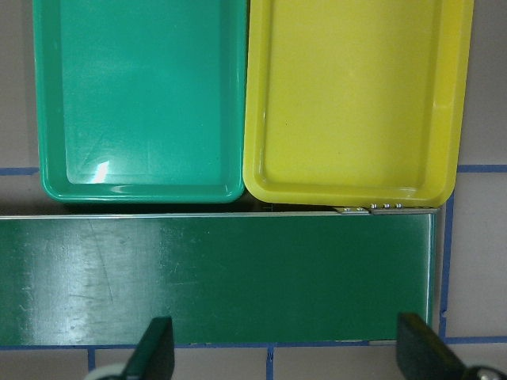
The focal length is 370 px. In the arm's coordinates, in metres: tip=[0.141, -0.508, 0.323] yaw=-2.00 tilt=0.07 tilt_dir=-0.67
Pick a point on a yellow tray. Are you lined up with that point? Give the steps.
Yellow tray: pixel (262, 119)
Going straight down, the gripper lands at: (263, 231)
Offset right in the picture ≈ 0.005 m
Offset up in the picture ≈ 0.134 m
Picture right, in the arm's axes = (cos(yaw), sin(yaw)) = (cos(-2.00), sin(-2.00)) = (-0.416, -0.909)
Picture up, in the arm's axes = (-sin(yaw), cos(yaw)) = (0.909, -0.416)
Move = offset right × picture right + offset up × picture up = 0.005 × (-0.416, -0.909) + 0.134 × (0.909, -0.416) = (0.120, -0.060) m
Goal = tip + move = (0.141, -0.508) + (0.120, -0.060) = (0.261, -0.568) m
Length of the move = √(0.120² + (-0.060)²) = 0.134 m
Lined up (within 0.02 m)? 0.134 ≥ 0.02, so no
